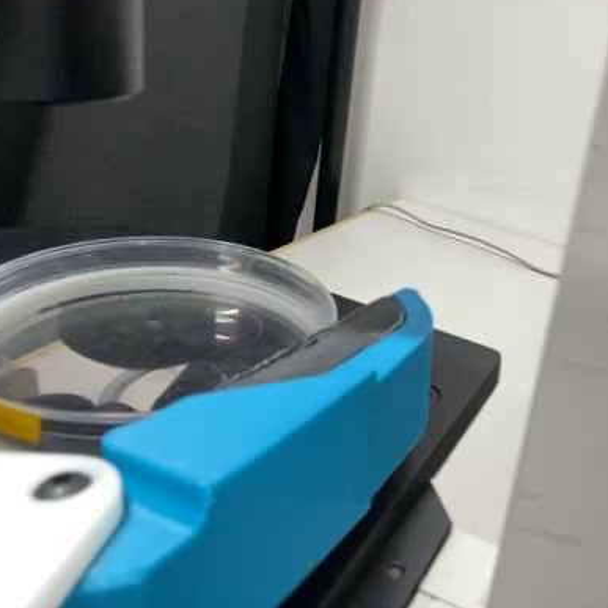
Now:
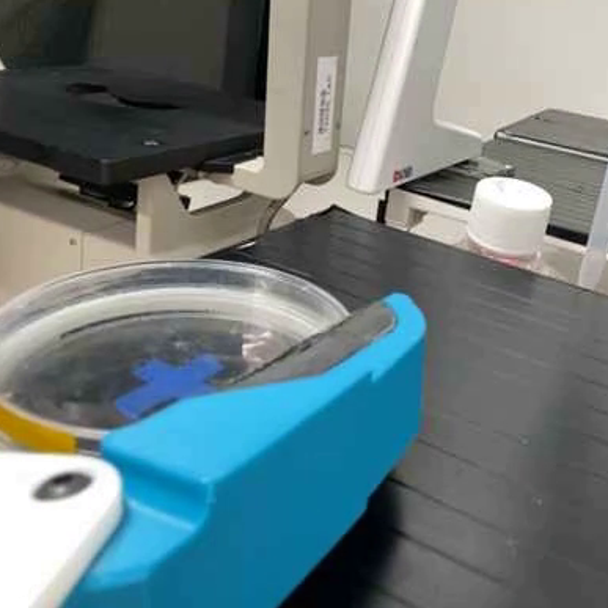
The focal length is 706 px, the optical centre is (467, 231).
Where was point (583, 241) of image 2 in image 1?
out of view
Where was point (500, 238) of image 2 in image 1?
out of view
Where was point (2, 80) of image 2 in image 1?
out of view
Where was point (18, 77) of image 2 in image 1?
out of view
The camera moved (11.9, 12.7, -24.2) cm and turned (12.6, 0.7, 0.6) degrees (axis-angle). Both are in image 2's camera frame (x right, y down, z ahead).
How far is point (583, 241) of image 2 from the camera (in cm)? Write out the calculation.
Same point in image 1: out of view, so can't triangulate
Depth by eye ≈ 40.4 cm
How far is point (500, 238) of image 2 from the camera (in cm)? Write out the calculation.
Same point in image 1: out of view, so can't triangulate
Depth by eye ≈ 33.8 cm
